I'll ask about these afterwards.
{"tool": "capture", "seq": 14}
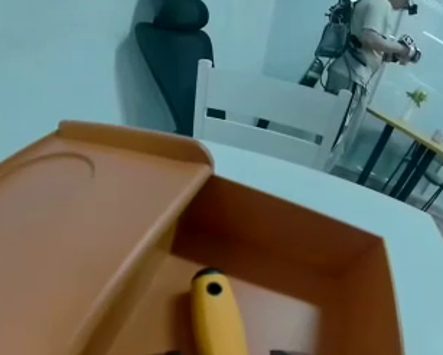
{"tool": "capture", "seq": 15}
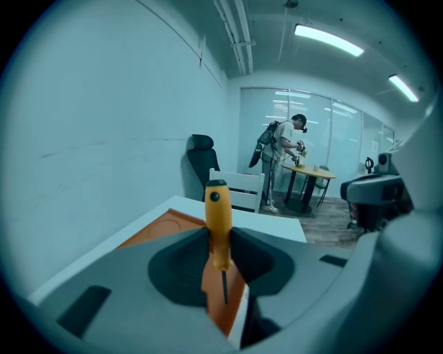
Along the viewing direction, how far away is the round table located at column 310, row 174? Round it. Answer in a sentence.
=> The estimated depth of the round table located at column 310, row 174 from the camera is 120 centimetres.
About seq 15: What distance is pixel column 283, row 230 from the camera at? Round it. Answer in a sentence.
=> Measured from the camera, pixel column 283, row 230 is 31 centimetres away.
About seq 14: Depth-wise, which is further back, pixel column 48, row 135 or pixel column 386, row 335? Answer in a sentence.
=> Looking at pixel column 48, row 135 and pixel column 386, row 335, the one further back is pixel column 48, row 135.
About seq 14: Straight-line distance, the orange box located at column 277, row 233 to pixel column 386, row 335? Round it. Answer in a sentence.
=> As the crow flies, the orange box located at column 277, row 233 to pixel column 386, row 335 is 9 centimetres.
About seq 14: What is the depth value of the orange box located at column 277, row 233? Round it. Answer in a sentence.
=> From where the picture was taken, the orange box located at column 277, row 233 is about 15 centimetres away.
